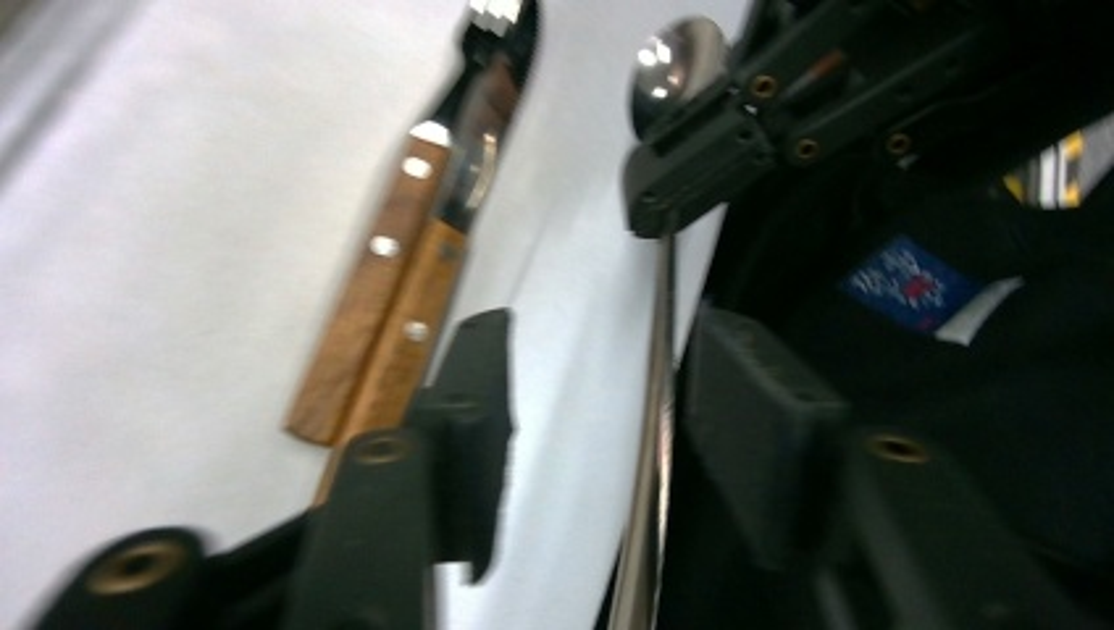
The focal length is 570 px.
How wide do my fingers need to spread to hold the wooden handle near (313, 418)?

1.5 cm.

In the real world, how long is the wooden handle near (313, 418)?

9.7 cm.

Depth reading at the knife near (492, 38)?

21.1 cm.

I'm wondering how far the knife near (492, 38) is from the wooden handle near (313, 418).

14.8 cm.

